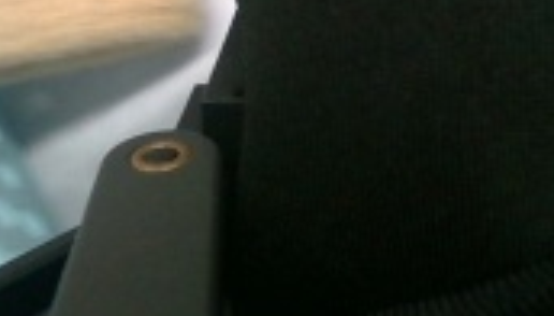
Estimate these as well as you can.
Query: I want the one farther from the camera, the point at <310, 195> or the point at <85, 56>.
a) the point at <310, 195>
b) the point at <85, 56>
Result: b
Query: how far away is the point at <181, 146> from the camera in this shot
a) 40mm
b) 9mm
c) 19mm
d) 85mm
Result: d
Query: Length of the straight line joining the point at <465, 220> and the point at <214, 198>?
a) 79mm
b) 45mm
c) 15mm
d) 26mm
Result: d
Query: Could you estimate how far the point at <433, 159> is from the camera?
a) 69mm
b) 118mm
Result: a
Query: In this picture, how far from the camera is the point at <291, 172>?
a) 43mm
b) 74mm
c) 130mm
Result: b
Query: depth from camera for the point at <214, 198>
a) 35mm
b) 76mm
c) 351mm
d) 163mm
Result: b
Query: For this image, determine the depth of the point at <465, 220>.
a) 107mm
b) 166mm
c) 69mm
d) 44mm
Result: c
